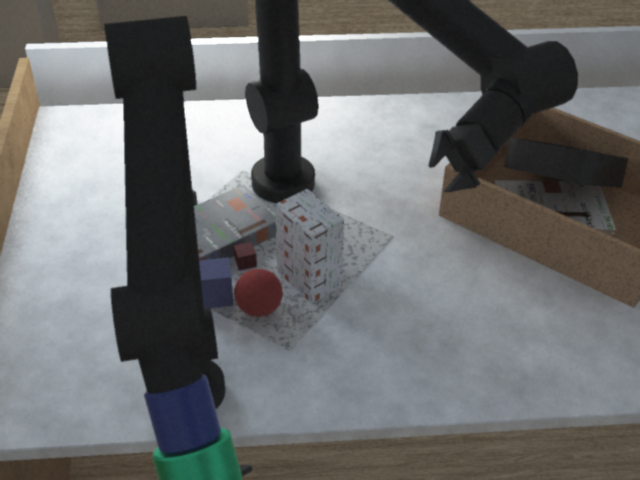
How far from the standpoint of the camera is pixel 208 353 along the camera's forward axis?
1327 millimetres

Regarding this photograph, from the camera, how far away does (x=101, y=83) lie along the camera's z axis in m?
2.072

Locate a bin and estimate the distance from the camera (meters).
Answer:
[566, 163], 1.645 meters

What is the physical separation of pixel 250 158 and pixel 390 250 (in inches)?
15.30

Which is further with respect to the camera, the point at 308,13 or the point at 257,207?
the point at 308,13

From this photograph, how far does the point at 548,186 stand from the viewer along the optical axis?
1.812m

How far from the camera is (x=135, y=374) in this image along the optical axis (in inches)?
57.84

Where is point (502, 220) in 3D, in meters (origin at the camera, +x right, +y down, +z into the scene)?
(0.334, -0.036, 1.668)

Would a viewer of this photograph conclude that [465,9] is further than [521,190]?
No

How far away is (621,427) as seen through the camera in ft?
7.468

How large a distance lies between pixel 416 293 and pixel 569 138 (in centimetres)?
50.0

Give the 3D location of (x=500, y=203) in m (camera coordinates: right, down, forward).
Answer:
(0.327, -0.066, 1.648)

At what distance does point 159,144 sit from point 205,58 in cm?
118.5

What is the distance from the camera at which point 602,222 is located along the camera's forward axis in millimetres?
1735

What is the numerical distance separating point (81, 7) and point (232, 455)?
323.1 cm

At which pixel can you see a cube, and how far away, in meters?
[245,256], 1.624 meters

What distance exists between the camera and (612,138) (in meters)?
1.772

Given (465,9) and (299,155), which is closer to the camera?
(465,9)

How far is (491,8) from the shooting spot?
383.9cm
